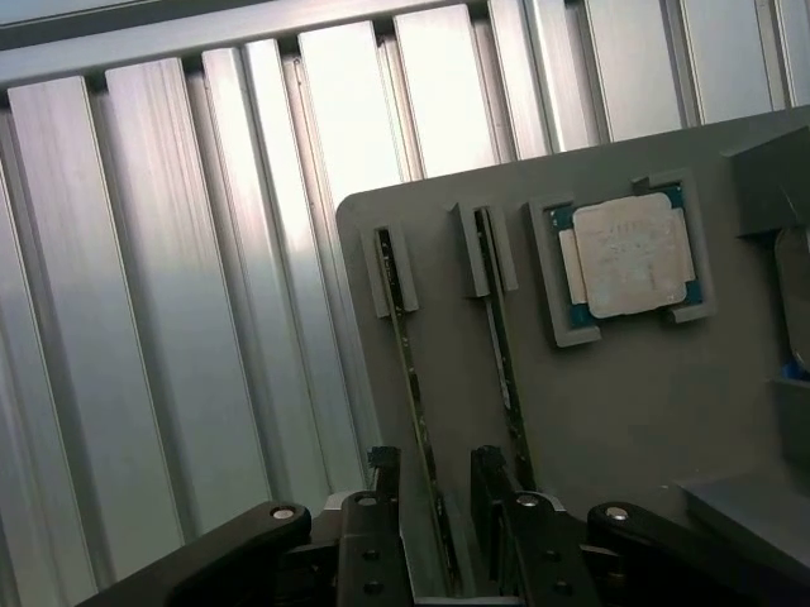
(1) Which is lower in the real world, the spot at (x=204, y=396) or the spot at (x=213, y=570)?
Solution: The spot at (x=204, y=396)
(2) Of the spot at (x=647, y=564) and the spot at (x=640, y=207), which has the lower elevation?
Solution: The spot at (x=640, y=207)
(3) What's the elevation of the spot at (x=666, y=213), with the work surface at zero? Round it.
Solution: 2 cm
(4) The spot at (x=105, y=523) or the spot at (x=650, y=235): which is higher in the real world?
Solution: The spot at (x=650, y=235)
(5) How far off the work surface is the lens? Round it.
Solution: 21 cm
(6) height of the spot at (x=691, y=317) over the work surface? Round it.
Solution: 2 cm
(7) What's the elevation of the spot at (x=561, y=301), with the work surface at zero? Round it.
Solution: 2 cm
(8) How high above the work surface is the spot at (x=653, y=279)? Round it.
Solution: 2 cm
